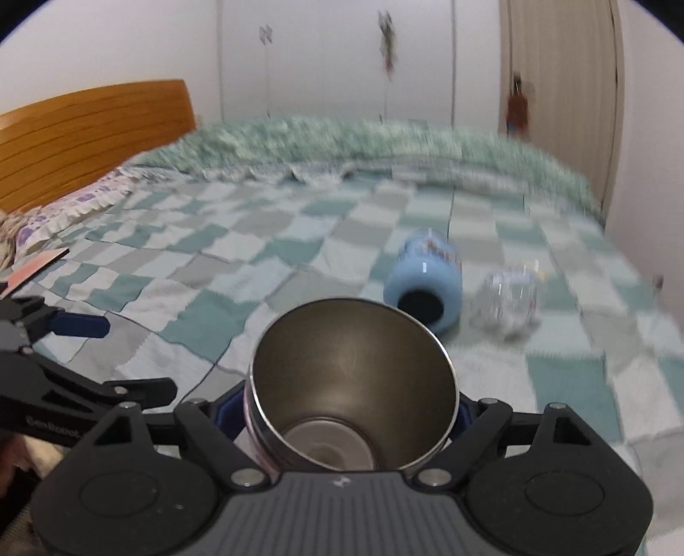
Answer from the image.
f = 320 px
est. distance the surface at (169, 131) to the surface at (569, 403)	215.2 cm.
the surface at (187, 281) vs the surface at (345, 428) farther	The surface at (187, 281).
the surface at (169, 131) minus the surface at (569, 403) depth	128.4 cm.
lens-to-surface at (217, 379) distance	26.3 cm.
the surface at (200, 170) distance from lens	97.6 cm.
